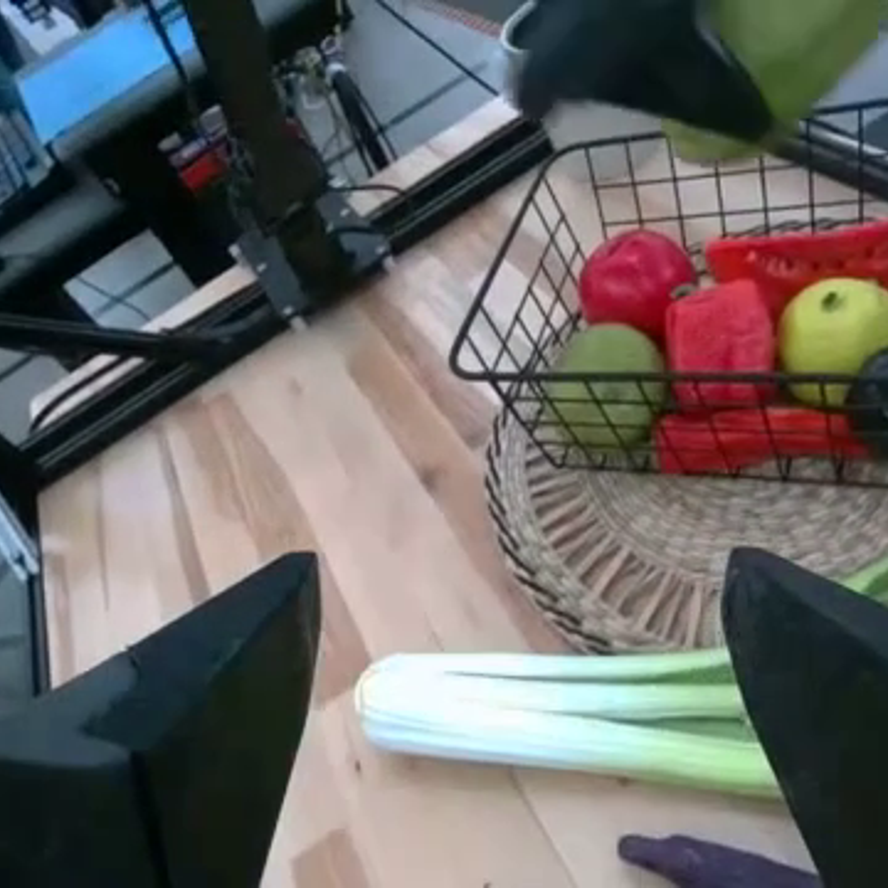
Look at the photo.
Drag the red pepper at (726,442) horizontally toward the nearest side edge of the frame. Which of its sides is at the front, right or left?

Right.

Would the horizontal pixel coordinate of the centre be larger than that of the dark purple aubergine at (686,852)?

No.

